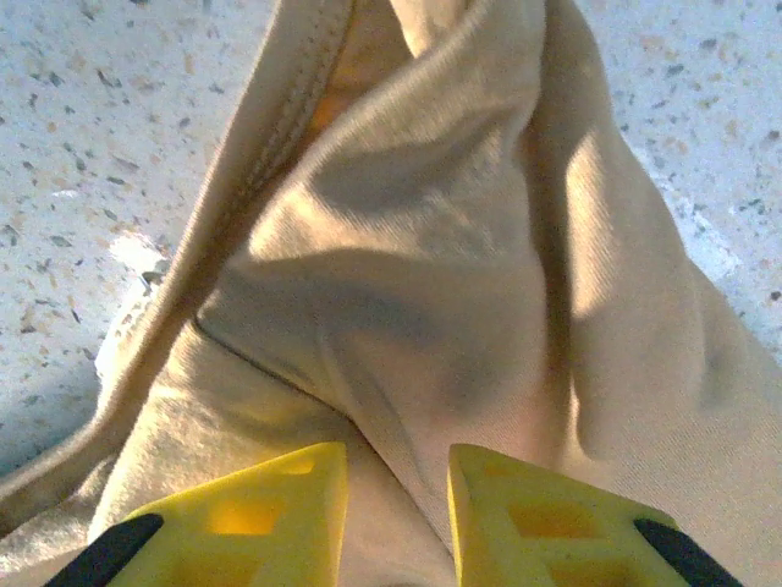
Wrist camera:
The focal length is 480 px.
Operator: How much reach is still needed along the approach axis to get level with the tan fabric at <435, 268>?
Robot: Roughly 21 mm.
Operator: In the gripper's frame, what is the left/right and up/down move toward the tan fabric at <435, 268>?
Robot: Right by 7 mm and up by 33 mm.
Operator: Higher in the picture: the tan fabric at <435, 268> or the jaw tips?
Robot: The tan fabric at <435, 268>.
